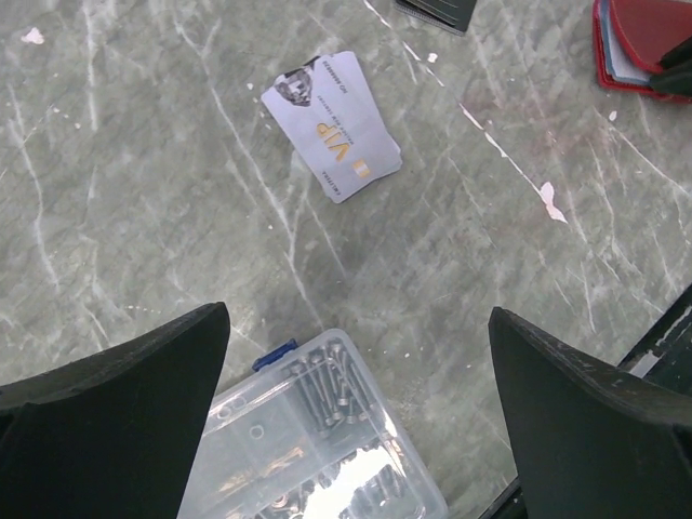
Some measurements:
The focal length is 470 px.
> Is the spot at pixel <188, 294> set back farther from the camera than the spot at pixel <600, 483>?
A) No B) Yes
B
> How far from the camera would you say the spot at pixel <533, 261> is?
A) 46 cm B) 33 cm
B
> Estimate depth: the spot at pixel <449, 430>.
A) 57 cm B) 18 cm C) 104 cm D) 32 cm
D
